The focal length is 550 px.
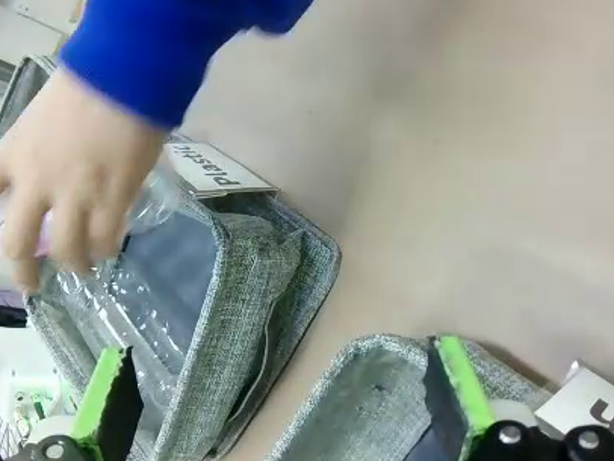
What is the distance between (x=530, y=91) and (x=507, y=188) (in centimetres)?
6.8

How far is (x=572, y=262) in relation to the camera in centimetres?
29.9

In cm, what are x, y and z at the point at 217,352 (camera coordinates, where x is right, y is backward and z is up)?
(-5.9, -35.5, -8.2)

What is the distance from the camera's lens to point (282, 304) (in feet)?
1.348

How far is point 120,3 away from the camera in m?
0.252

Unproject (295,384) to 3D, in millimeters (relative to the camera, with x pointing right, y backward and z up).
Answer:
(-8, -408, -119)

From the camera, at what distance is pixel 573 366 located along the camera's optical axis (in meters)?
0.285

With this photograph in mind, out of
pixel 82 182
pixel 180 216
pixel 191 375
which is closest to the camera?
pixel 82 182

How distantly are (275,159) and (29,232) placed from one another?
0.235 metres

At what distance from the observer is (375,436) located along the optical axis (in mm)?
341

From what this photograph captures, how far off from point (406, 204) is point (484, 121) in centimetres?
8.0

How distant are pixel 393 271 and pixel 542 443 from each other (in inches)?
10.83

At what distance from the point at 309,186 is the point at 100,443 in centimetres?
34.7

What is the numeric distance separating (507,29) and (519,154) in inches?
3.75

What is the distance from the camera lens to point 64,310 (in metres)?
0.528

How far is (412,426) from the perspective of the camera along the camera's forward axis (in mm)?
330

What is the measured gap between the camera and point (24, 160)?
0.894 ft

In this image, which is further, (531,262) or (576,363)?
(531,262)

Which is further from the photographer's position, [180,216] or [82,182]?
[180,216]

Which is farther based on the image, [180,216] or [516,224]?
[180,216]

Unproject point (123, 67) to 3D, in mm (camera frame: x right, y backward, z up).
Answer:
(-95, -263, 84)

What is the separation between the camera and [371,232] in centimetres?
39.3

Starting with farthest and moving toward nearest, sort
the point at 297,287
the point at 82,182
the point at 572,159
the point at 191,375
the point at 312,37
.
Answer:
the point at 312,37, the point at 297,287, the point at 191,375, the point at 572,159, the point at 82,182
